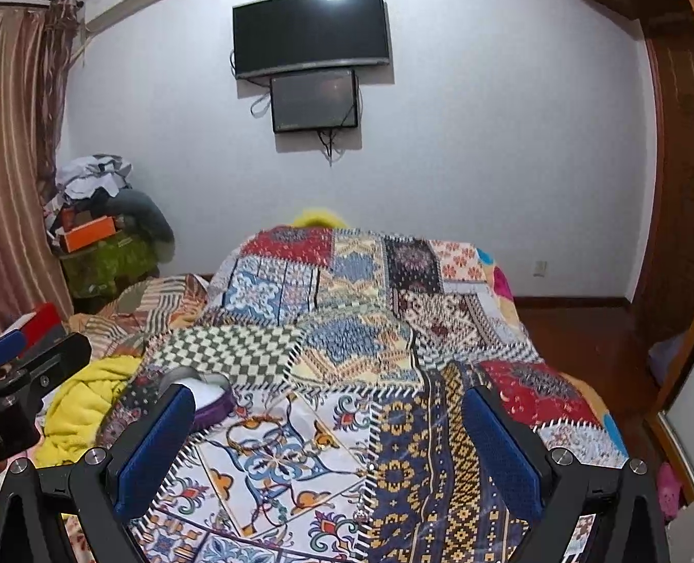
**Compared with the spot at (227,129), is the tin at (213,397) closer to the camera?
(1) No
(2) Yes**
(2)

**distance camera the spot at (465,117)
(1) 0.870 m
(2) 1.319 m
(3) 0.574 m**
(2)

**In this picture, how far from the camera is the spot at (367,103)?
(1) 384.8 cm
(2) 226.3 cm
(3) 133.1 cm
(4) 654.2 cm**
(3)

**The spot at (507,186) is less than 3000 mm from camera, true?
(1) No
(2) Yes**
(2)

